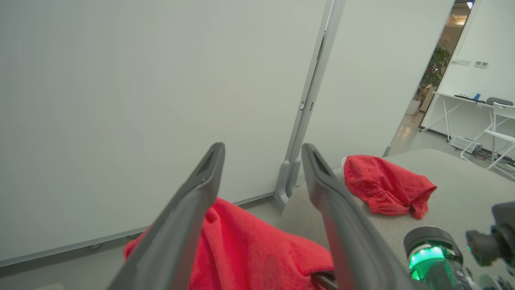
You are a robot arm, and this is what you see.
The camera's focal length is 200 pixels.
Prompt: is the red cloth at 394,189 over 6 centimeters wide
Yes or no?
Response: Yes

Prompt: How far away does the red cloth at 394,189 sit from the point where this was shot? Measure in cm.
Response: 44.5 centimeters

